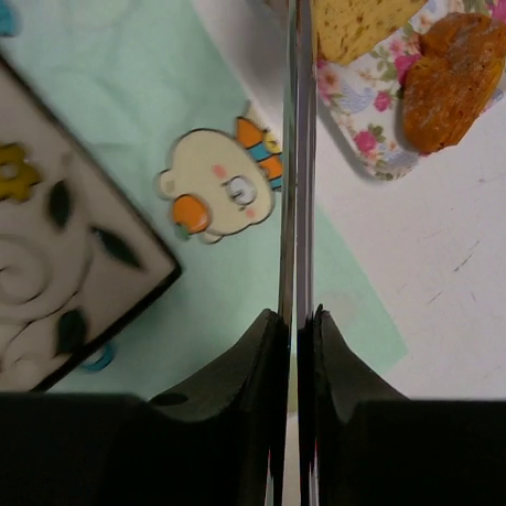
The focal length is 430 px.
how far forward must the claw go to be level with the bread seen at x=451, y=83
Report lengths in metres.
0.193
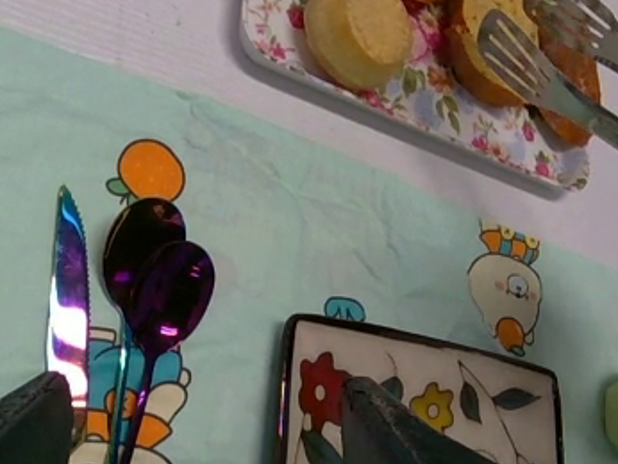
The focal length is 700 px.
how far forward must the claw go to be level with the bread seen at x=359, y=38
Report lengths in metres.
0.277
